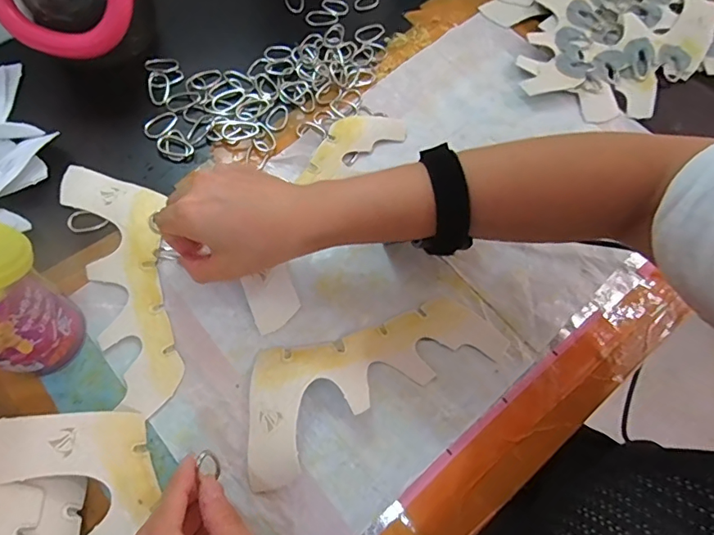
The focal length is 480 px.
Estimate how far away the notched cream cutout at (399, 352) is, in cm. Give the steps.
Edge pixels: (248, 482), (501, 333)
Actual span: about 21.8 cm
Span in pixels = sqrt((501 - 248)^2 + (482 - 333)^2) = 294 px
Distance from the camera = focal length * actual span / span in pixels = 480 * 21.8 / 294 = 35.6 cm
